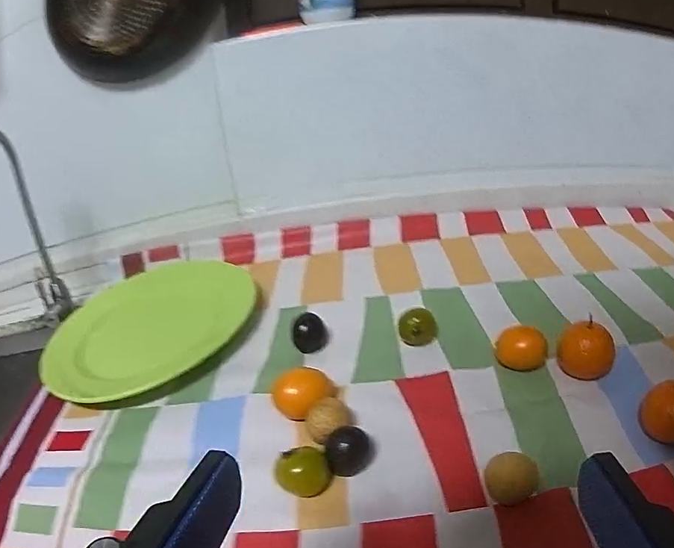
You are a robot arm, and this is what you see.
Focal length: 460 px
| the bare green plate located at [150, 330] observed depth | 15.9 inches. |
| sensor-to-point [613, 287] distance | 14.3 inches. |
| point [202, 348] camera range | 13.6 inches. |
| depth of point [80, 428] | 11.8 inches. |
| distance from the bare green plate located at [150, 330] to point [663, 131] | 25.7 inches. |
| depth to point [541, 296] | 14.4 inches. |
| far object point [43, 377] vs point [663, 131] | Point [663, 131]. |
